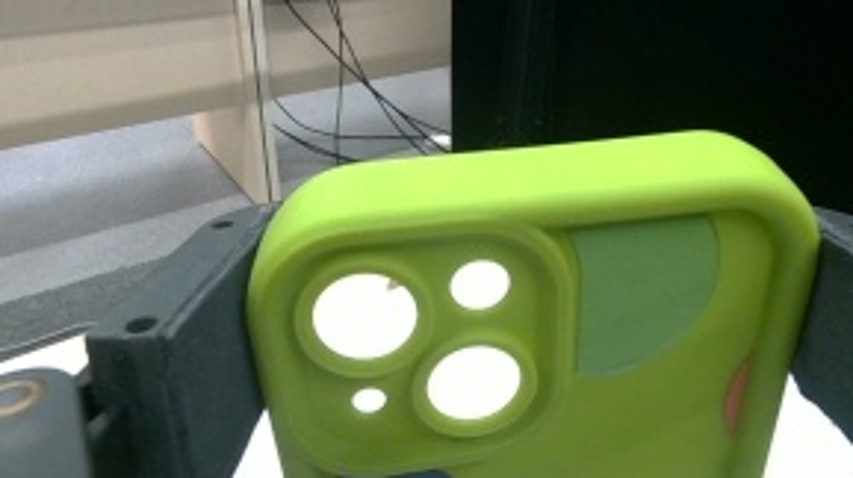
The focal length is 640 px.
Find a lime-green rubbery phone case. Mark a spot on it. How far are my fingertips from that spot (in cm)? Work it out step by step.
Where the fingertips would meet: at (530, 238), depth ≈ 11.4 cm
Lime-green rubbery phone case: at (526, 305), depth ≈ 8.5 cm
Ahead = object depth − fingertip depth = 8.5 − 11.4 = -2.9 cm
Right of the fingertips ≈ -0.3 cm
Down from the fingertips ≈ 0.7 cm
Straight-line distance = √(ahead² + right² + down²) = √((-2.9)² + (-0.3)² + 0.7²) = 3.0 cm
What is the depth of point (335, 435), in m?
0.088
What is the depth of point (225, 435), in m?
0.078
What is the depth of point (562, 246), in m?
0.083
